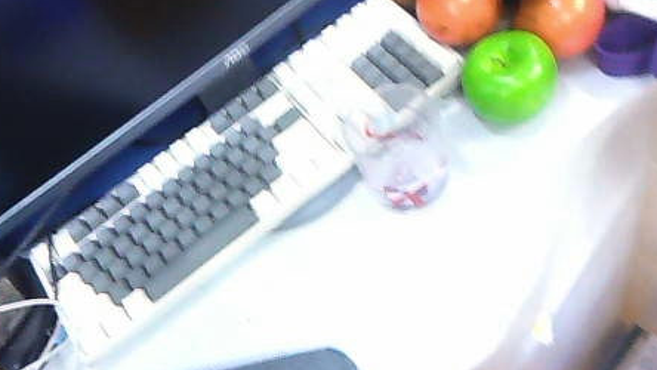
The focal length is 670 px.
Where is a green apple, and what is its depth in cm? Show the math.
Position in the image: (511, 68)
Edge pixels: (466, 97), (552, 54)
Apparent span = sqrt((552 - 466)**2 + (97 - 54)**2) = 96 px
True span ~ 7.9 cm
Depth = focal length * true span / apparent span = 670 * 7.9 / 96 = 55.1 cm
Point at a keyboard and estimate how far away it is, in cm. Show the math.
Position in the image: (132, 256)
Edge pixels: (59, 311), (426, 35)
Apparent span = sqrt((426 - 59)**2 + (311 - 35)**2) = 459 px
True span ~ 43.0 cm
Depth = focal length * true span / apparent span = 670 * 43.0 / 459 = 62.8 cm
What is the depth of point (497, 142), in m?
0.613
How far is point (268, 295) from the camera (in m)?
0.601
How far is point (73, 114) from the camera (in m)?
0.484
